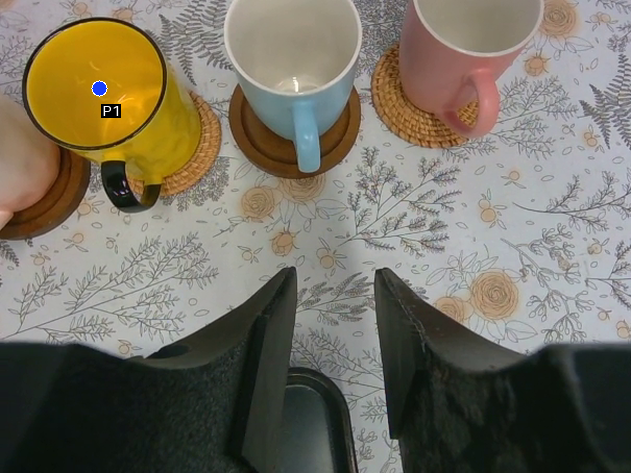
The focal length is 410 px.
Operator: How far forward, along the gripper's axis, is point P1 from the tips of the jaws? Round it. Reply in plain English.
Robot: It's 19 centimeters.
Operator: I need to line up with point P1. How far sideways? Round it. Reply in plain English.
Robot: It comes to 18 centimeters left.
